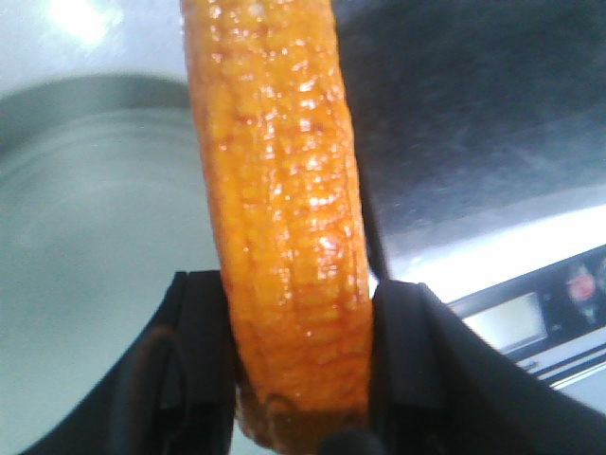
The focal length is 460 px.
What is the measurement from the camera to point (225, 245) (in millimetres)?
92

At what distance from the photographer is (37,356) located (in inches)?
7.54

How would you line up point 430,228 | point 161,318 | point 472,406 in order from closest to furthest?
point 472,406
point 161,318
point 430,228

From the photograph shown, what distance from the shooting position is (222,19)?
0.09 m

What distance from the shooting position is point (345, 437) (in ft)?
0.24

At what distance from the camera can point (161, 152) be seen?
0.663 feet

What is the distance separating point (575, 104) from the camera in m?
0.20

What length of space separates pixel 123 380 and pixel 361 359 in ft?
0.15

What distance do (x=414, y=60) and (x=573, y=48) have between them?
7.3 cm

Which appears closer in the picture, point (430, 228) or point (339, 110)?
point (339, 110)

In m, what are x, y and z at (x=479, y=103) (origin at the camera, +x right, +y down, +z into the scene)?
(0.073, -0.043, 0.195)

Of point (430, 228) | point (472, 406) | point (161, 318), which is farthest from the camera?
point (430, 228)

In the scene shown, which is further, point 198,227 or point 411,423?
point 198,227

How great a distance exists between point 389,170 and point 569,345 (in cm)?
11.7

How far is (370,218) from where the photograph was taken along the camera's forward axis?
0.608 ft

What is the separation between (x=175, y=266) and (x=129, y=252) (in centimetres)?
2.0

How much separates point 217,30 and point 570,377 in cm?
21.3

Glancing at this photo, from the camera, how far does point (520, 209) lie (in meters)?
0.20

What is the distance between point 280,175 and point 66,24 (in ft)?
0.57

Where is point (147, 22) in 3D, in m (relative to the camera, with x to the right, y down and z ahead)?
(-0.072, -0.084, 0.214)

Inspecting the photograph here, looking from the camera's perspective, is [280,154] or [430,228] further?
[430,228]

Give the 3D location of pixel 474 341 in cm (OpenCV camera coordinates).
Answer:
(3.1, 2.4, 8.4)

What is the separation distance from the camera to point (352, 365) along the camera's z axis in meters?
0.09
